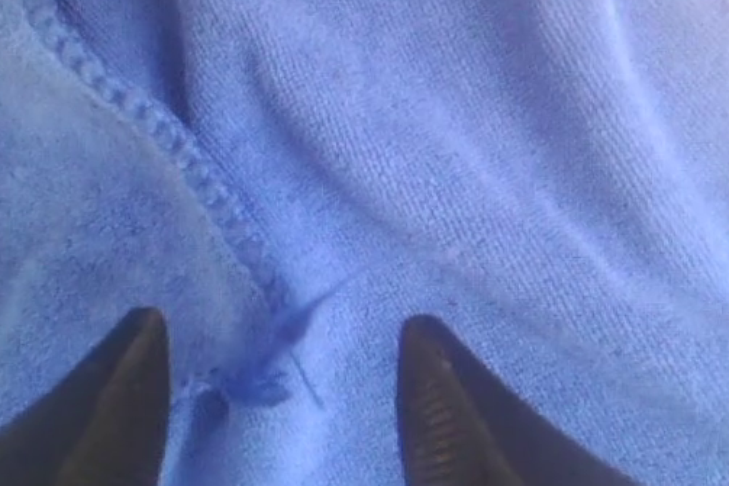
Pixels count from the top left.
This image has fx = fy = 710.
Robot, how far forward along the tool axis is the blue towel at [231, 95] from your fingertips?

1.9 inches.

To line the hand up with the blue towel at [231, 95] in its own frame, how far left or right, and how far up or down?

0.4 inches left, then 1.4 inches up.

